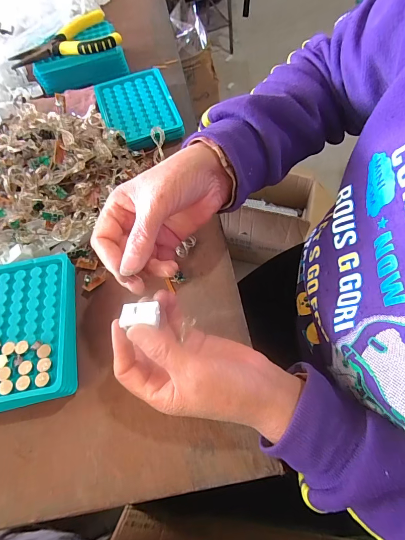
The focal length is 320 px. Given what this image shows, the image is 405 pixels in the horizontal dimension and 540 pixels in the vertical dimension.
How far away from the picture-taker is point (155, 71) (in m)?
0.463

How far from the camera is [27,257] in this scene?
325 millimetres

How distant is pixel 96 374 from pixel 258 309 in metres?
0.326

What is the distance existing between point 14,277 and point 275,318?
38.5 centimetres

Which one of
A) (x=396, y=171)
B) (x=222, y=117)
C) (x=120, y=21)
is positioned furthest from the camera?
(x=120, y=21)

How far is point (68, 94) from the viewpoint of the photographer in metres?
0.473

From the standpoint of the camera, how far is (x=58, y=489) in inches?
9.90

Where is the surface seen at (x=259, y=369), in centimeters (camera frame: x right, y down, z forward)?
(4.2, 7.3, 23.9)

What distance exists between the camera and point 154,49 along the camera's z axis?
0.546 meters

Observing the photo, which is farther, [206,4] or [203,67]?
[206,4]

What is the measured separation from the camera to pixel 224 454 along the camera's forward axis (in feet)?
0.824

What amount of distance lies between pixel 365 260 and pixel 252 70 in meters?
1.822

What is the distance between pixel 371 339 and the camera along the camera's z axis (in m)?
0.223

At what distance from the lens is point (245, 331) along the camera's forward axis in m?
0.295

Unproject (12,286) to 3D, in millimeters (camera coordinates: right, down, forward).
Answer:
(-183, 16, 312)

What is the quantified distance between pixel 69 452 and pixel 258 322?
35.1 cm

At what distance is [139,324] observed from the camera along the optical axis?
225 millimetres

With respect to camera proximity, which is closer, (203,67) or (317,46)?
(317,46)

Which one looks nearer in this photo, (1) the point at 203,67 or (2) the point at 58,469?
(2) the point at 58,469

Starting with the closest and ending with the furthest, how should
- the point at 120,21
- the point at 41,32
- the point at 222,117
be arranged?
the point at 222,117 → the point at 41,32 → the point at 120,21

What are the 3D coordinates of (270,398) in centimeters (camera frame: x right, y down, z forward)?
(4.7, 9.0, 22.7)

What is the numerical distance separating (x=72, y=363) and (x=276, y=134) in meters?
0.270

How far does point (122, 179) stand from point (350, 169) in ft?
0.801
